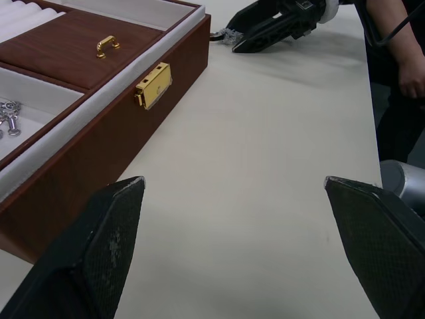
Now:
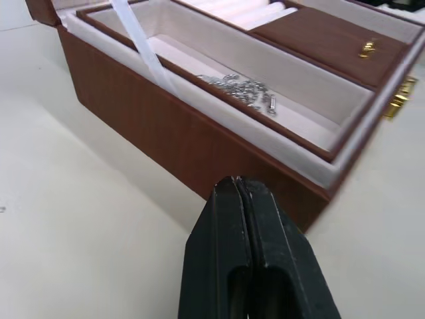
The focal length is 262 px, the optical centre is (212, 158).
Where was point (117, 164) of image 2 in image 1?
out of view
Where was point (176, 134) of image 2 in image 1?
out of view
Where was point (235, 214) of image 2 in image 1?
on the gripper
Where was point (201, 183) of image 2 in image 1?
out of view
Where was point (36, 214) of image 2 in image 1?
out of view
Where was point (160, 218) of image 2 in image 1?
out of view
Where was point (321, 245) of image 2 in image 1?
hidden
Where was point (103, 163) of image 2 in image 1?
out of view
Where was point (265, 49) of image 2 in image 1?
out of view
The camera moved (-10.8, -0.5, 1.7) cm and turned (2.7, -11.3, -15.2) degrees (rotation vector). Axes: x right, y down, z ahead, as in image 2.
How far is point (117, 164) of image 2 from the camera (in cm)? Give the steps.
Match in image 1: out of view, so can't triangulate
Estimated depth ≈ 15.3 cm
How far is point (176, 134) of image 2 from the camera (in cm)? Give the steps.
Match in image 1: out of view, so can't triangulate
Estimated depth ≈ 13.0 cm
